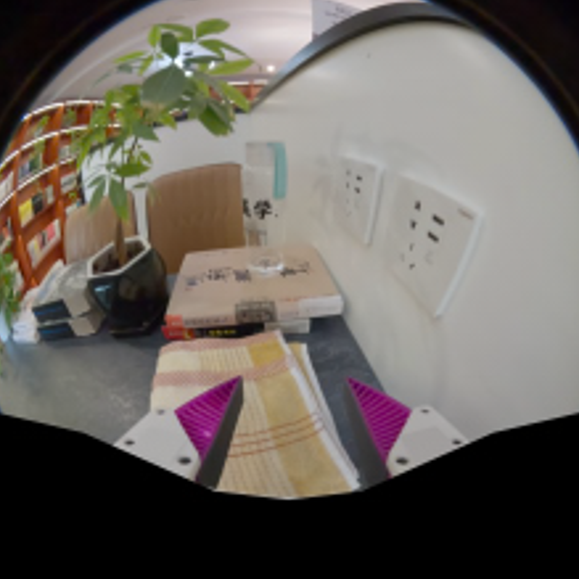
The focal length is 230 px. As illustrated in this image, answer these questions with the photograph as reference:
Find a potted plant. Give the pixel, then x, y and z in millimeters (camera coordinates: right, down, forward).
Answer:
(130, 154), at (-209, -178, 208)

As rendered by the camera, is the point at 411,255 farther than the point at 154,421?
Yes

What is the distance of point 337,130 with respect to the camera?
0.809ft

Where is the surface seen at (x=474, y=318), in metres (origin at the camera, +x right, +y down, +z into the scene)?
(0.125, 0.019, 0.117)

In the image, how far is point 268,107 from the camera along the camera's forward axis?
1.903 ft

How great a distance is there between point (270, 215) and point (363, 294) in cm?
14.9

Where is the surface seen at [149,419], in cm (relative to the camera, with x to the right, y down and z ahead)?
(-6.6, 6.1, 8.0)

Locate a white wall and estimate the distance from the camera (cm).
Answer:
(429, 154), 12.5 cm

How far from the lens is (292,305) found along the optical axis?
0.965 ft

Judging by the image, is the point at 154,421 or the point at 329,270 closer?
the point at 154,421

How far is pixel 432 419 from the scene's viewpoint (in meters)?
0.079

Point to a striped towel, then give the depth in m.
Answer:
(265, 413), 0.193 m

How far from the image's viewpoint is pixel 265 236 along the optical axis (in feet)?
0.975

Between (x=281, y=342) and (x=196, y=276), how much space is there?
6.79 inches

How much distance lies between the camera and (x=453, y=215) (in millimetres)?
117

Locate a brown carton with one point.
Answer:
(196, 207)

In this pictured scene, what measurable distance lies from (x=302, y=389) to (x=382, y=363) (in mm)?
102

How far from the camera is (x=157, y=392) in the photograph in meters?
0.194

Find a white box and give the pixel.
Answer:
(70, 294)

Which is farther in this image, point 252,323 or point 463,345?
point 252,323

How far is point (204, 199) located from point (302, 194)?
495mm

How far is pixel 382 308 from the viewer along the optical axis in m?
0.236
